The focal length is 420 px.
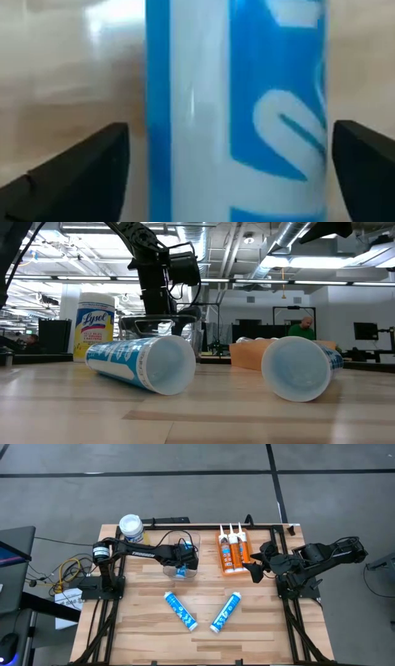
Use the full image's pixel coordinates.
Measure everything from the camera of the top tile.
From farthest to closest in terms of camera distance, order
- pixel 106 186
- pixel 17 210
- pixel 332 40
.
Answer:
pixel 332 40 > pixel 106 186 > pixel 17 210

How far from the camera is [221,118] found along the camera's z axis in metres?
0.090

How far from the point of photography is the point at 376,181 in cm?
8.5

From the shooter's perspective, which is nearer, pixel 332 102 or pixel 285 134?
pixel 285 134

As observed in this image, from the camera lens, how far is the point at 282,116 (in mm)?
91

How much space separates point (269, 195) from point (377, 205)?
2.2 cm

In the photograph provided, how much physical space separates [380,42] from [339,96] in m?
0.025

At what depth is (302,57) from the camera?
92 millimetres

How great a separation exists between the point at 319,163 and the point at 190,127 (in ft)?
0.103

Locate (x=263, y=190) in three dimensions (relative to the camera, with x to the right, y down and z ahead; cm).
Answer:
(1.4, 1.7, 9.1)

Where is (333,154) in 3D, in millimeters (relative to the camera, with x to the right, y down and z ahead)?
(35, 11, 108)

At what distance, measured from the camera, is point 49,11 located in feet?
0.448

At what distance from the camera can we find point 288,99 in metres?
0.091

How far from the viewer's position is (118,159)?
96mm

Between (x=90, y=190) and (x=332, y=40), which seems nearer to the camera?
(x=90, y=190)

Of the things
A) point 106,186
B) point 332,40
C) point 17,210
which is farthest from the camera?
point 332,40

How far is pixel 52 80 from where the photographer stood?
5.45 inches

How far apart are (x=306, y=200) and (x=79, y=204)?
0.049 m

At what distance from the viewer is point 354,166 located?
95mm

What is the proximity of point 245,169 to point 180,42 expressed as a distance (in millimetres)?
31

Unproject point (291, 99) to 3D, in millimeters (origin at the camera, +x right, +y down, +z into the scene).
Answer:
(20, -3, 91)

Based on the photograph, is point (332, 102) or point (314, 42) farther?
point (332, 102)

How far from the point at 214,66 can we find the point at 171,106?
1.4 centimetres
